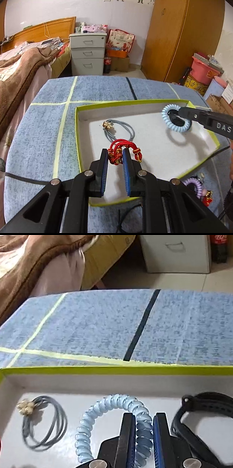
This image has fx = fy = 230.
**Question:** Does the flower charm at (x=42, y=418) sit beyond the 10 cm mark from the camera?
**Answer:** Yes

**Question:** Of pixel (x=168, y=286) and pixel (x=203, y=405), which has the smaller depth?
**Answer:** pixel (x=203, y=405)

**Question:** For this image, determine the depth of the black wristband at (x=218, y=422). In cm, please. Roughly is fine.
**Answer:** 16

